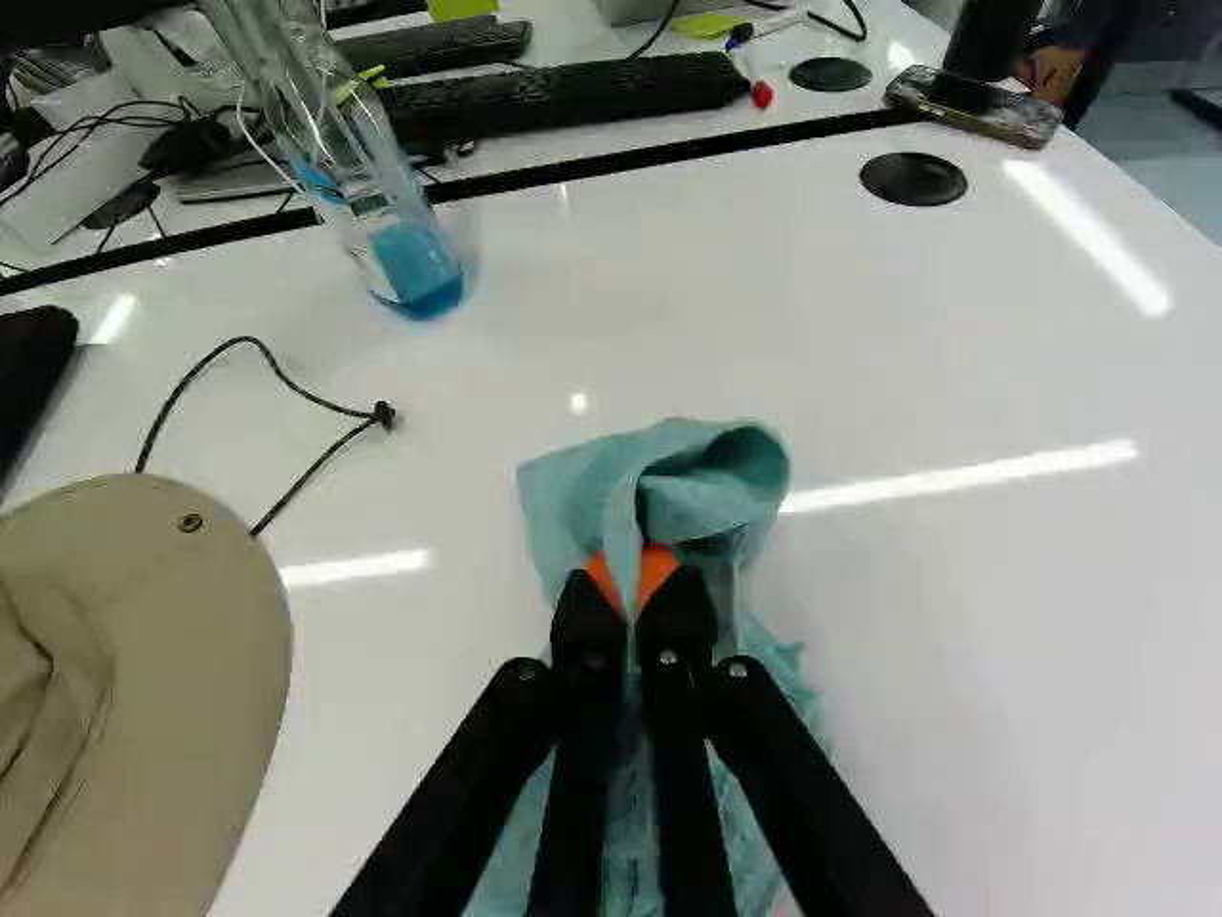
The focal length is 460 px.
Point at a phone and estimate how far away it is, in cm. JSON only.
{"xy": [974, 106], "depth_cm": 44.3}
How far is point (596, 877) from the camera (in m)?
0.081
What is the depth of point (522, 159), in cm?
47.3
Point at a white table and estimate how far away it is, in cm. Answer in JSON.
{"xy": [993, 383], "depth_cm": 28.9}
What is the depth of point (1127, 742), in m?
0.187
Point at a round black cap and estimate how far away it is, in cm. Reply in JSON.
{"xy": [915, 176], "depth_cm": 40.7}
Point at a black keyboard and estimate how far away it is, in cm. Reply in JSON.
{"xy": [564, 98], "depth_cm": 47.8}
